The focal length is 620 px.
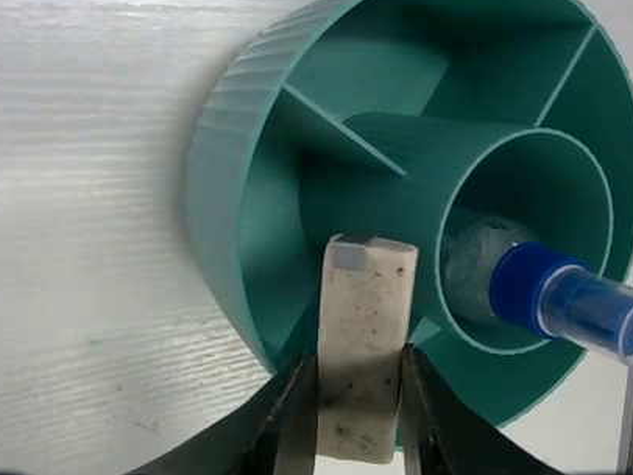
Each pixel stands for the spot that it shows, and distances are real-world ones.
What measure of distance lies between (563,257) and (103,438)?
0.193m

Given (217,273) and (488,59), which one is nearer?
(217,273)

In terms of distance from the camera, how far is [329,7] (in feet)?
0.540

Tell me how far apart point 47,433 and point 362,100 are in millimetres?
176

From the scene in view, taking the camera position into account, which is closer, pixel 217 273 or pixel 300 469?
pixel 300 469

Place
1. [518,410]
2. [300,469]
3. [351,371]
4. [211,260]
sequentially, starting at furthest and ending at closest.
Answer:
1. [518,410]
2. [211,260]
3. [351,371]
4. [300,469]

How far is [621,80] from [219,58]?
0.470 ft

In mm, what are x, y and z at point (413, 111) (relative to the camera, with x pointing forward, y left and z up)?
(251, -40, 51)

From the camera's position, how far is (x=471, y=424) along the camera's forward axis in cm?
9.2

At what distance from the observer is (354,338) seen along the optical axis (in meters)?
0.141

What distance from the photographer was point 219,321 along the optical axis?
260mm

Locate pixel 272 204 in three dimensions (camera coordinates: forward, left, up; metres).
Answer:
(0.232, 0.016, 0.012)

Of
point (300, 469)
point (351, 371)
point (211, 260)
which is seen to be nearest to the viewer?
point (300, 469)

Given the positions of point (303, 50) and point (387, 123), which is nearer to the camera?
point (303, 50)

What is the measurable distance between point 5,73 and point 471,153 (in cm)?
15.5

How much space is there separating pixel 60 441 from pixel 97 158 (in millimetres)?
110

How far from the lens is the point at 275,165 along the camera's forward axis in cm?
22.9

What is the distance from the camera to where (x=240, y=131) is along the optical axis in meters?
0.161

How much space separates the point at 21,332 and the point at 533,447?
28.7 centimetres

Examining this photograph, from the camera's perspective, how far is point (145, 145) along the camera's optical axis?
0.235 metres

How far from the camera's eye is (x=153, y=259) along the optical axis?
0.244 meters

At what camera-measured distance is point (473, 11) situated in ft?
0.684

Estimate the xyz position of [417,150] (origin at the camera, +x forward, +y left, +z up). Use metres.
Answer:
(0.174, -0.028, 0.024)
